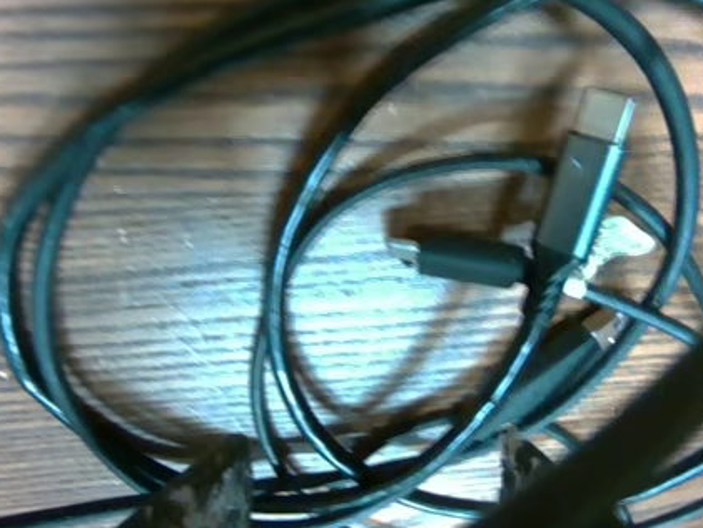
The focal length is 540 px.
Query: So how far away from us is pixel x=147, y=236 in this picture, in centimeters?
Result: 11.2 cm or so.
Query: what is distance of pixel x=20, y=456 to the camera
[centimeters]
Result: It's 14.0 cm away.
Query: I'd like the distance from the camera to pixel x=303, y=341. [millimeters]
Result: Maybe 128 mm.
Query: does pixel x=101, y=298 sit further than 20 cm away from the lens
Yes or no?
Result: No.
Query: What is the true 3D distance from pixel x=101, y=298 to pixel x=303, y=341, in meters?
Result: Roughly 0.044 m in a straight line.
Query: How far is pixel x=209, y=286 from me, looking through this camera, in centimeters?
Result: It's 11.9 cm away.
